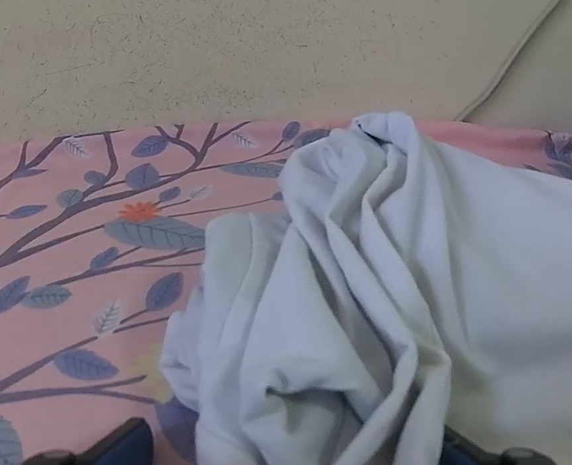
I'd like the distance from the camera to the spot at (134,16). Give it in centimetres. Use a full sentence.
The spot at (134,16) is at a depth of 34.1 centimetres.
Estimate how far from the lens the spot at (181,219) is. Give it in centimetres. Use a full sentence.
From where the picture was taken, the spot at (181,219) is about 29.1 centimetres away.
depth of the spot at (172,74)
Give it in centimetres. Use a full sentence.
The estimated depth of the spot at (172,74) from the camera is 37.4 centimetres.
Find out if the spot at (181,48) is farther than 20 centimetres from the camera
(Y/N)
Y
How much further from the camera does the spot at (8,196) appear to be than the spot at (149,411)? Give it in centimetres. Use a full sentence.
Relative to the camera, the spot at (8,196) is deeper than the spot at (149,411) by 14.3 centimetres.
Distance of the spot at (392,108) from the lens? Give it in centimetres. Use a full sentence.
The spot at (392,108) has a depth from the camera of 43.2 centimetres.
